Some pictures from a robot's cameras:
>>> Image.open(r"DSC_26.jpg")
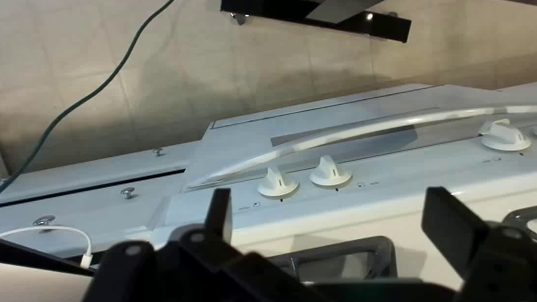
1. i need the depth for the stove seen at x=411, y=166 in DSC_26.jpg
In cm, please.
Depth: 52.1 centimeters.
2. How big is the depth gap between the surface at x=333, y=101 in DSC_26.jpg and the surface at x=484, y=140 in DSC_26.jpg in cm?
72.4 centimeters farther.
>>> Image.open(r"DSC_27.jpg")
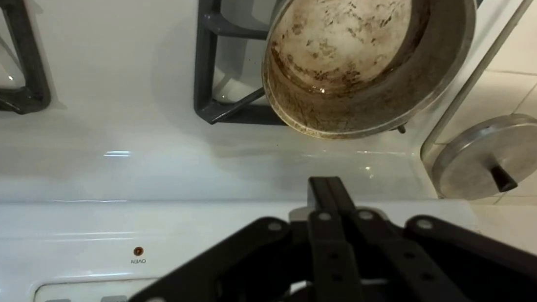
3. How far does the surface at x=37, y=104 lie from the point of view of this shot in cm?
About 34.8 centimeters from the camera.
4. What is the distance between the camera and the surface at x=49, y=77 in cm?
About 34.0 centimeters.
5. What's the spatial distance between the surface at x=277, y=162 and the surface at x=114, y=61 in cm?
About 21.3 centimeters apart.
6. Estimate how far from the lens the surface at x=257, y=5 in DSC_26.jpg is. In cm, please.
Estimated at 119.4 centimeters.
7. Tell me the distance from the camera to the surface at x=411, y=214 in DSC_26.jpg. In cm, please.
45.7 centimeters from the camera.
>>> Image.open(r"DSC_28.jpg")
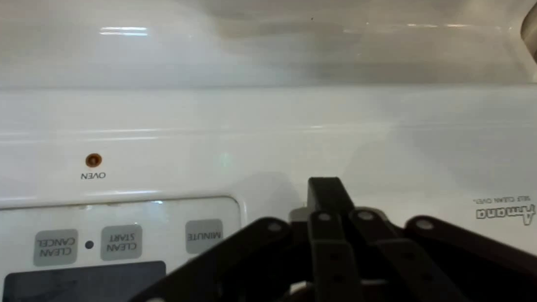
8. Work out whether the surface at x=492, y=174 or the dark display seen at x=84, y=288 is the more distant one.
It's the surface at x=492, y=174.
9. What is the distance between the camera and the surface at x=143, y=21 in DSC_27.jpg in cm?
Close to 31.8 centimeters.
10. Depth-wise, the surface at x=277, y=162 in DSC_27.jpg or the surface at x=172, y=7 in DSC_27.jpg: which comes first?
I'd say the surface at x=172, y=7 in DSC_27.jpg.
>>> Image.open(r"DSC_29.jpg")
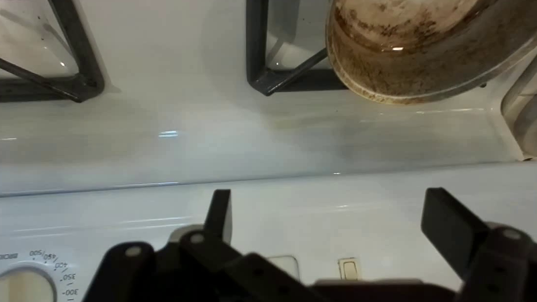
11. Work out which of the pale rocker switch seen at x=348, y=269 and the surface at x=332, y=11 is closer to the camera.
The surface at x=332, y=11 is the nearer one.
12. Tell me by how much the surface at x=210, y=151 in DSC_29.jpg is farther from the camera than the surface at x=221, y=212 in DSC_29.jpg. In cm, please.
Estimated 26.2 centimeters.
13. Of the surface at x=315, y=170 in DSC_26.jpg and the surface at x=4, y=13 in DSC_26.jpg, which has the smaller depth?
That would be the surface at x=315, y=170 in DSC_26.jpg.
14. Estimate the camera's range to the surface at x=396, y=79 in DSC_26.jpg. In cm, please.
Approximately 139.1 centimeters.
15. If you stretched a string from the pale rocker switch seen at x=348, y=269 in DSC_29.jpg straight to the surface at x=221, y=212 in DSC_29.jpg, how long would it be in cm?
19.6 centimeters or so.
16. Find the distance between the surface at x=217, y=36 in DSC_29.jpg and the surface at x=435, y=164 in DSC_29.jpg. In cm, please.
28.6 centimeters
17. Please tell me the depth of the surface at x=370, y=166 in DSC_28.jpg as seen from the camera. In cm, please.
Looks like 20.5 centimeters.
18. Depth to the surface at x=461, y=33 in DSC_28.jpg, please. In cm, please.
It's about 33.0 centimeters away.
